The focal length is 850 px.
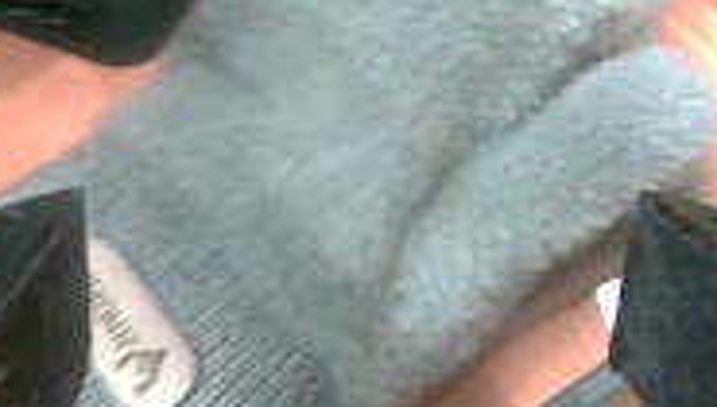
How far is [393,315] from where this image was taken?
0.171 metres

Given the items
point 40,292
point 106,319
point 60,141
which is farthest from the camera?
point 60,141

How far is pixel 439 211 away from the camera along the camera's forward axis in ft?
0.580

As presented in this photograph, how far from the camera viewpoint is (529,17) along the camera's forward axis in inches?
7.35

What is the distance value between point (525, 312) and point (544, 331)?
3.5cm

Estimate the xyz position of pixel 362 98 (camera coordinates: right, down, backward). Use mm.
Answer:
(0, -22, -176)

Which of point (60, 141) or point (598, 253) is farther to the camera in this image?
point (60, 141)

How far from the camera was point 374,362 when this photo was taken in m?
0.168

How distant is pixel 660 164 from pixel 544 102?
0.089 ft

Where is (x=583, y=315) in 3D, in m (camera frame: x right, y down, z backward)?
(0.056, 0.028, -0.219)

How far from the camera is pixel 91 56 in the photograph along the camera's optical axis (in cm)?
12.5

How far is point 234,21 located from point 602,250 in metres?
0.093

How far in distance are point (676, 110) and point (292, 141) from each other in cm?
8.3

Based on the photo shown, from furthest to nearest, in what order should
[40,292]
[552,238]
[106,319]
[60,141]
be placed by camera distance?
[60,141] → [552,238] → [106,319] → [40,292]

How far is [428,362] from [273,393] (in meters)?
0.033

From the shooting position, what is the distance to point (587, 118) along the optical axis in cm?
18.7

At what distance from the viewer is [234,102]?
178 mm

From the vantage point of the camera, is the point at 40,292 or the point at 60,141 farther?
the point at 60,141

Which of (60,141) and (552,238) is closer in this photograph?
(552,238)

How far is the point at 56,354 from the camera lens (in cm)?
8.4

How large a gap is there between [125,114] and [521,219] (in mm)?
87

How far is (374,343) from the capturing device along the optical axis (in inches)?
6.63

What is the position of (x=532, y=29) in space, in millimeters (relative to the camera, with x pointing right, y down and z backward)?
(37, -38, -187)
